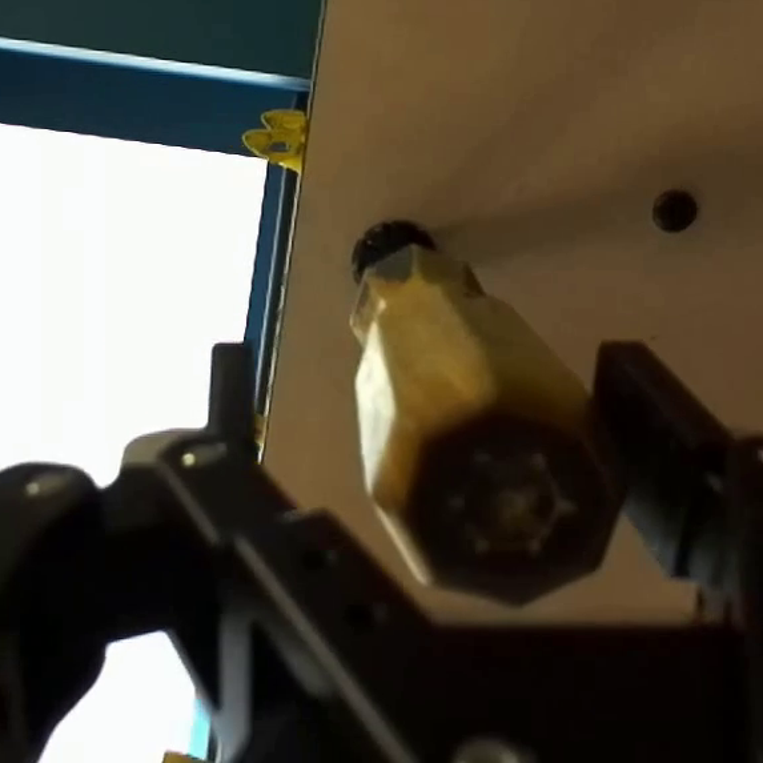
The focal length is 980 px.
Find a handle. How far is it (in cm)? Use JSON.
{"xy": [434, 349], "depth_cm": 15.4}
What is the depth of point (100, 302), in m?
2.930
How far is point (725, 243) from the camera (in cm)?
31.1
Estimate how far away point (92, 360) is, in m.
2.968
